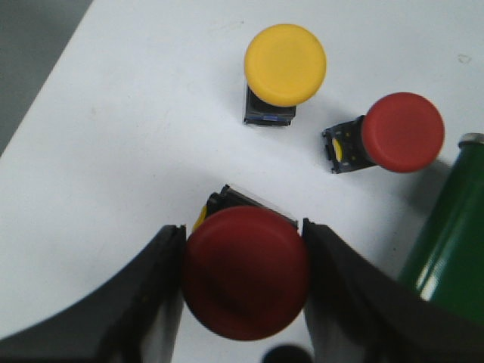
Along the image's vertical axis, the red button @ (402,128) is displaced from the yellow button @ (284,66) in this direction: down.
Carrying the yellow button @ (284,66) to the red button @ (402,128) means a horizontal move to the right in the frame.
